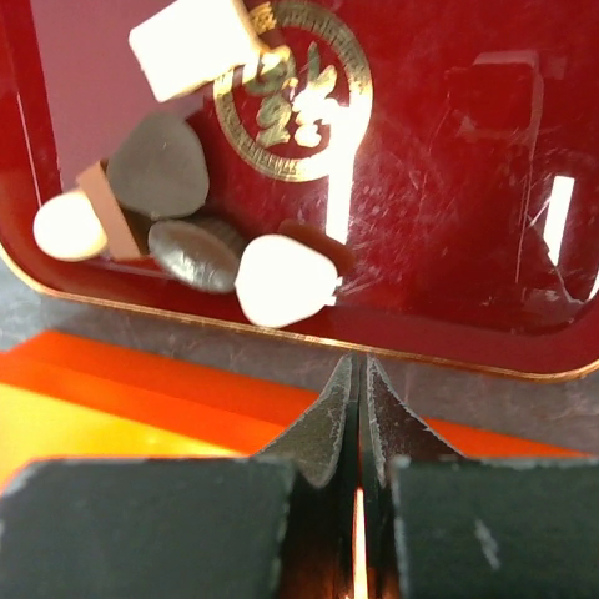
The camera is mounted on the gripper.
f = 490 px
**Question:** the chocolate located at (199, 250) broader than 0.9 inches
Reply YES or NO.
**Answer:** YES

